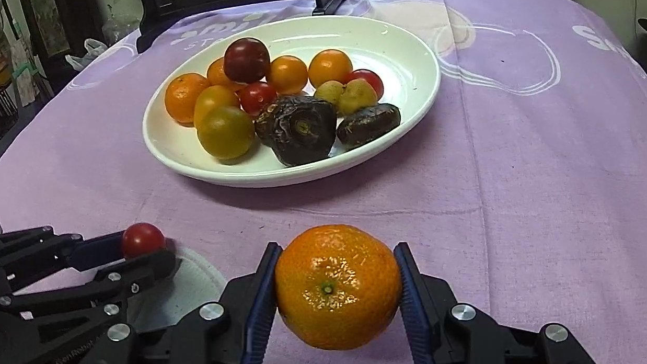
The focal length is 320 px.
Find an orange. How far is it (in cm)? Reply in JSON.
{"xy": [338, 279], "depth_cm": 9.2}
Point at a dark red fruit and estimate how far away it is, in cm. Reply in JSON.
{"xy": [245, 57], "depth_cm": 23.8}
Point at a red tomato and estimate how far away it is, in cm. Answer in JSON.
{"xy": [141, 239], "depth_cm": 16.0}
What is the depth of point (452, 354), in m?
0.07
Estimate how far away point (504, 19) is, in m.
0.35
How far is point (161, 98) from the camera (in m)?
0.27
